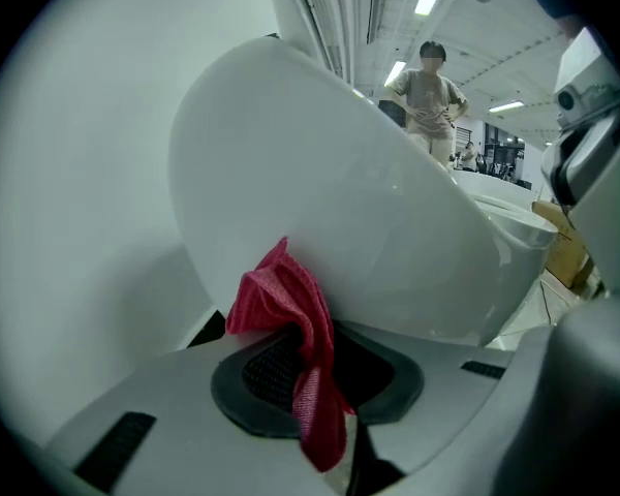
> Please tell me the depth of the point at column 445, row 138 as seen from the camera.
approx. 785 millimeters
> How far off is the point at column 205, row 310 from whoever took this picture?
approx. 414 millimeters
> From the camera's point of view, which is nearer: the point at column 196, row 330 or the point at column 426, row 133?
the point at column 196, row 330
